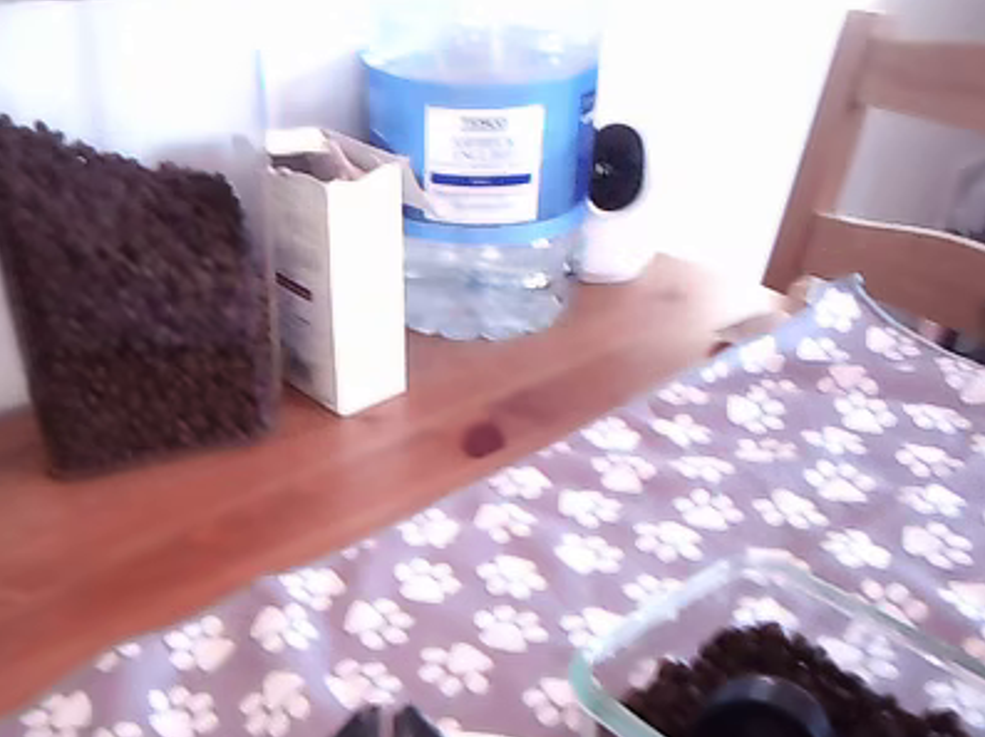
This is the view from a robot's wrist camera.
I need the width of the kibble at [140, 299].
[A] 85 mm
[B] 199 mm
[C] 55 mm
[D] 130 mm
[D] 130 mm

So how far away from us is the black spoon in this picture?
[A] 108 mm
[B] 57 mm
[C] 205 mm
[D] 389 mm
[D] 389 mm

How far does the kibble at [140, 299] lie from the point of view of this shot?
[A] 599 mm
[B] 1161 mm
[A] 599 mm

